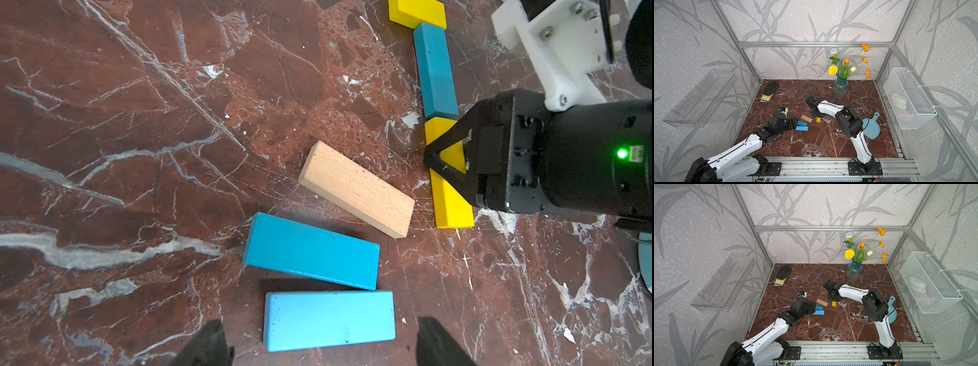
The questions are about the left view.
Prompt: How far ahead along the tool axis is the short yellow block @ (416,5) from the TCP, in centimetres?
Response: Estimated 26.3 centimetres.

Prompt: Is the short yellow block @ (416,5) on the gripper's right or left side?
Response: Right, judging by the image.

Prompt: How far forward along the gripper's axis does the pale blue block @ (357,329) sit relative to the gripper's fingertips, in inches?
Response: Approximately 2.4 inches.

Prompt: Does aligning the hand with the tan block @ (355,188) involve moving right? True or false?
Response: true

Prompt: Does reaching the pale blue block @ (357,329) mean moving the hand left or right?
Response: Should be right.

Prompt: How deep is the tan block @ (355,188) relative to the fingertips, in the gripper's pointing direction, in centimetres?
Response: Something like 12.1 centimetres.

